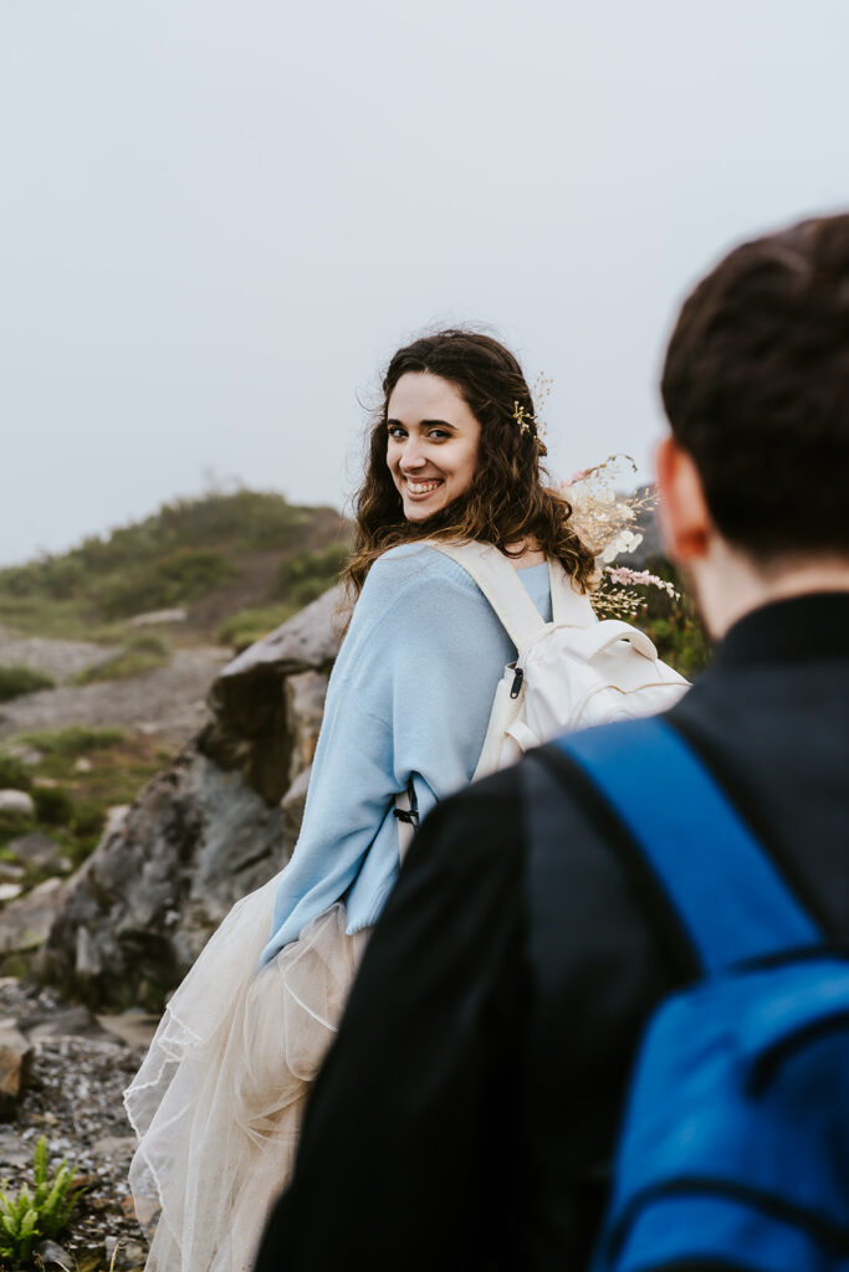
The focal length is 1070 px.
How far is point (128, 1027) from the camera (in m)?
5.793
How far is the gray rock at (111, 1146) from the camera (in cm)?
444.5
